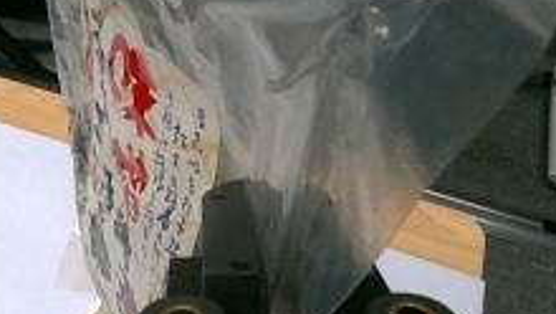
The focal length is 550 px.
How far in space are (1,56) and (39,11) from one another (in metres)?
0.183

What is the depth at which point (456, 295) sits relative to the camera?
1.346 feet

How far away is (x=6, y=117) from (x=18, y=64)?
116.3cm

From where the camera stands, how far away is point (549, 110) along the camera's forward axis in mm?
1675

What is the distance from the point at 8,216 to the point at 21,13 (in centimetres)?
143.5

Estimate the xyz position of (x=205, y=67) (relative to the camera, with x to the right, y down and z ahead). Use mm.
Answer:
(-13, -16, 100)

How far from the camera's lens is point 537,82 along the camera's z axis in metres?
1.800

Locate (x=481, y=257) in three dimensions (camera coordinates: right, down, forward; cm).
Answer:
(16.3, 8.2, 46.3)

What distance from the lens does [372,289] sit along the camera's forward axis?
0.082 metres

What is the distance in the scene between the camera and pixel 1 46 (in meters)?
1.532

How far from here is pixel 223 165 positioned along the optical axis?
0.340ft

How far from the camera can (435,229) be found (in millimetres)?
476

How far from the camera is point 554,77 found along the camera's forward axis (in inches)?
69.73
